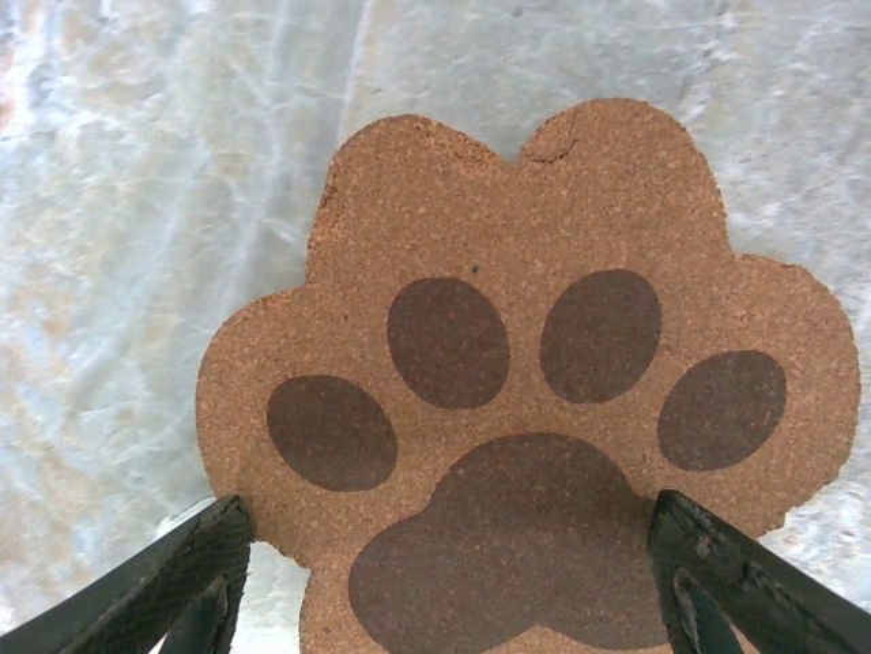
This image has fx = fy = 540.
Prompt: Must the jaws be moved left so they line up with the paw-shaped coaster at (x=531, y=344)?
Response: no

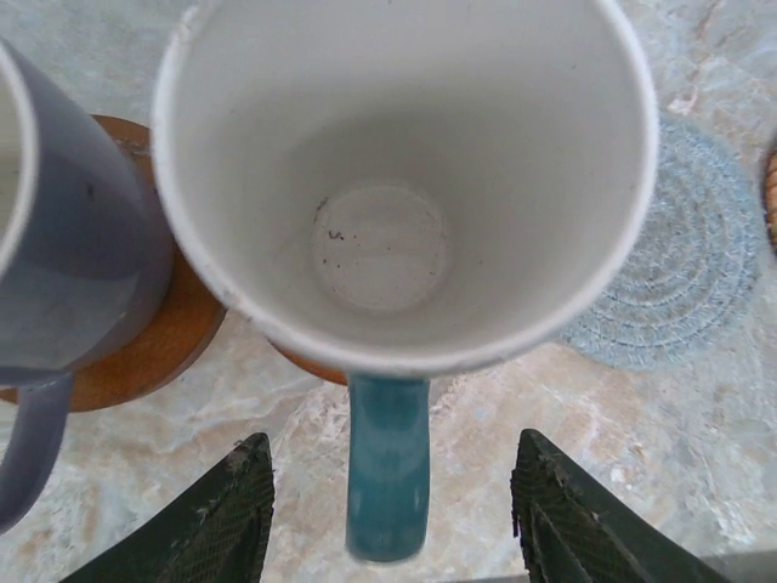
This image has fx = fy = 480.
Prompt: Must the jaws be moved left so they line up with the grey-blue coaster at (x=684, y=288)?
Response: no

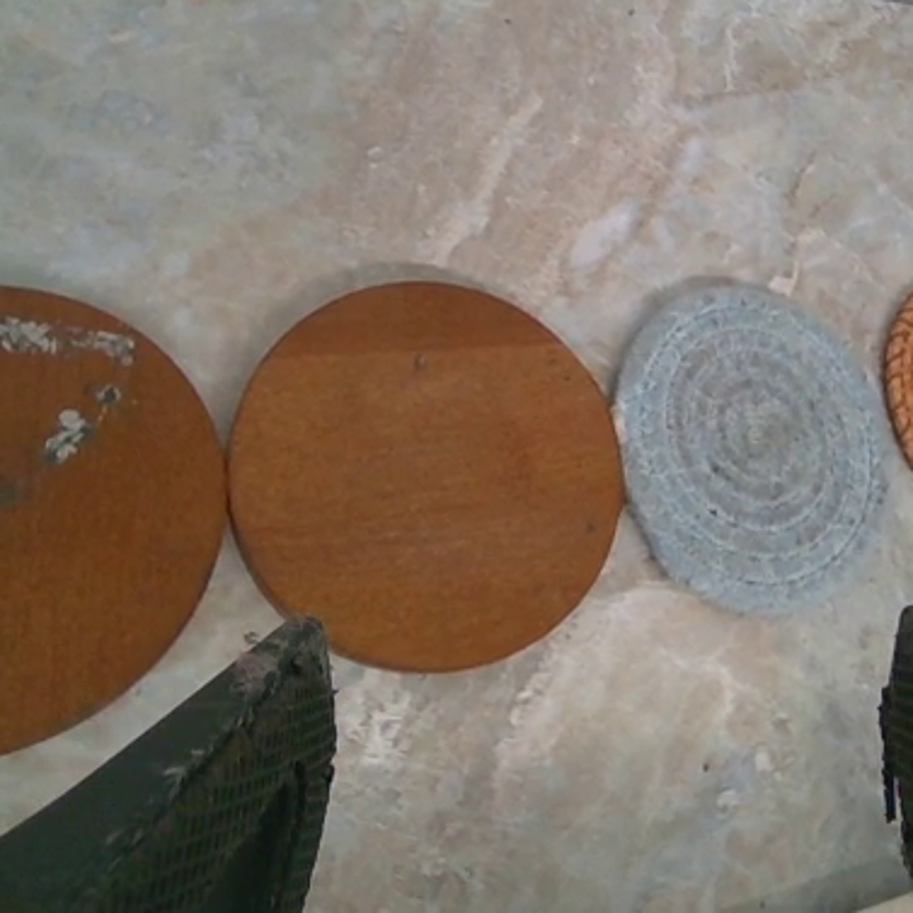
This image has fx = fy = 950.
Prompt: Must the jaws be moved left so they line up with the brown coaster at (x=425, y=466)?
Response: yes

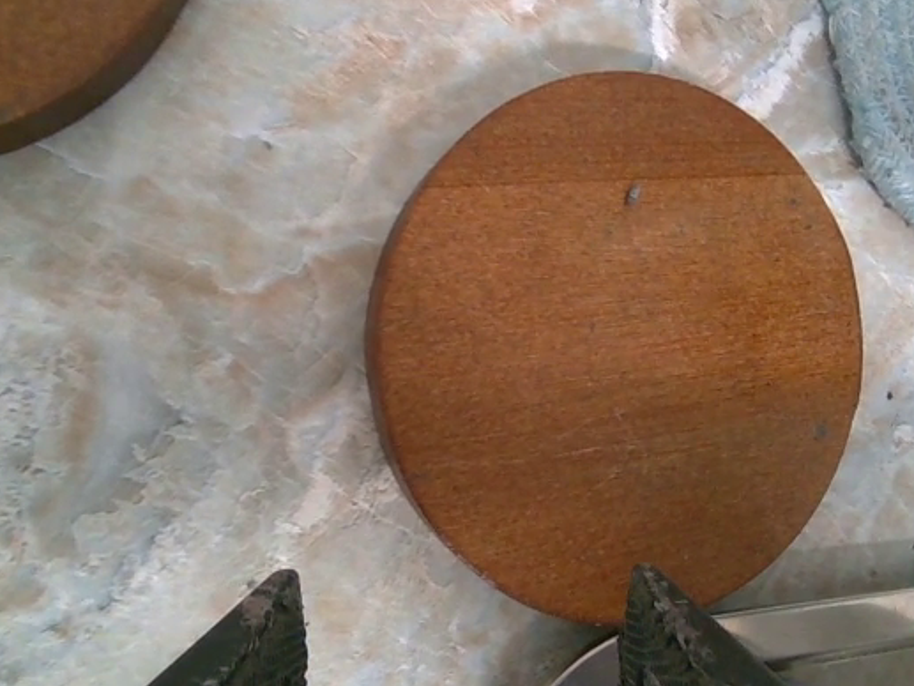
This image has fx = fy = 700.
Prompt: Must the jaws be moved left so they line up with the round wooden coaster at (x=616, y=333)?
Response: no

